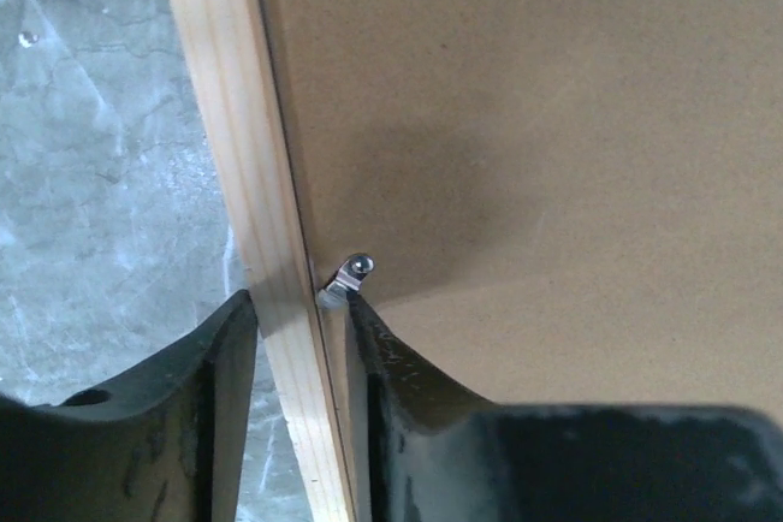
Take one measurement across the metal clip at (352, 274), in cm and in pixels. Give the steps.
Real span ≈ 1.9 cm
Endpoints: (325, 307), (368, 256)
Span in pixels = √((368 - 325)² + (307 - 256)²) = 67 px
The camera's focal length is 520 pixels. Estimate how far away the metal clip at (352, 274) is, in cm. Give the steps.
Depth = focal length · real span / span in pixels = 520 · 1.9 / 67 = 14.7 cm
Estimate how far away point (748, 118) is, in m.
0.113
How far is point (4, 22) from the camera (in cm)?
11.8
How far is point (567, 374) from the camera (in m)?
0.162
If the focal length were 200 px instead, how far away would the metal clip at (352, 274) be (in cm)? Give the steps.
Depth = focal length · real span / span in pixels = 200 · 1.9 / 67 = 5.7 cm
